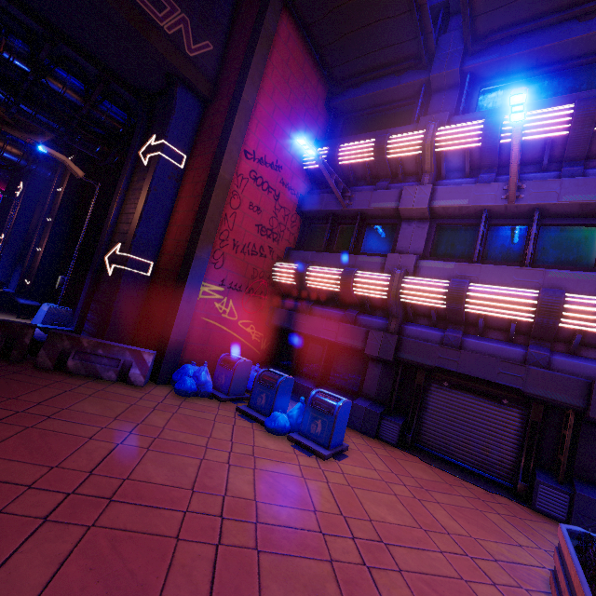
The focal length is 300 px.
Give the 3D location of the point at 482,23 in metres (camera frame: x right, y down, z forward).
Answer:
(5.49, -8.14, 8.84)

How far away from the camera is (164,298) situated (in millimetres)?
9250

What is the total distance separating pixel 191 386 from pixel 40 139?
52.4ft

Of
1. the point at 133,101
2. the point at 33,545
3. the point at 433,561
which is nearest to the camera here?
the point at 33,545

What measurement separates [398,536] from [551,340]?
5858mm

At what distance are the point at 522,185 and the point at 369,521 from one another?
8590 millimetres

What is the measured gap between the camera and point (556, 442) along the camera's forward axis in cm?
679

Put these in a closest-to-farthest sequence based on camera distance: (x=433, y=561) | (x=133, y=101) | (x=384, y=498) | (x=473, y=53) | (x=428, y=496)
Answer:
(x=433, y=561), (x=384, y=498), (x=428, y=496), (x=473, y=53), (x=133, y=101)

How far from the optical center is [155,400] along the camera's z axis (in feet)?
22.9

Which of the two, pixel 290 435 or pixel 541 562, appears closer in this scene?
pixel 541 562

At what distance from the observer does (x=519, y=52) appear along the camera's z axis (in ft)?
28.3

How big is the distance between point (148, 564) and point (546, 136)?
1116cm

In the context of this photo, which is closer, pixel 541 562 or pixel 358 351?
pixel 541 562

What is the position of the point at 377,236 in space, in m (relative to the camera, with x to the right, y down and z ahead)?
(2.84, -2.21, 10.64)

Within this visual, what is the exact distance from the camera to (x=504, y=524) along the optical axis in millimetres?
5418

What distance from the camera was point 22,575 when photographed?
8.03 ft

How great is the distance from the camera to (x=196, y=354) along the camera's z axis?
9266 millimetres

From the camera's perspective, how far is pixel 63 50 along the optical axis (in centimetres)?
950

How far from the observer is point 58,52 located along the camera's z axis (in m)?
9.76

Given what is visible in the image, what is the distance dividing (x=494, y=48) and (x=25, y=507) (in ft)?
47.3

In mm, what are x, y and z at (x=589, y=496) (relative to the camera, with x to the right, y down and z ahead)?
(5741, 3922, 5879)

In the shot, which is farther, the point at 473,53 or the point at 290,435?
the point at 473,53

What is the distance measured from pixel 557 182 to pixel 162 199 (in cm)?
1119
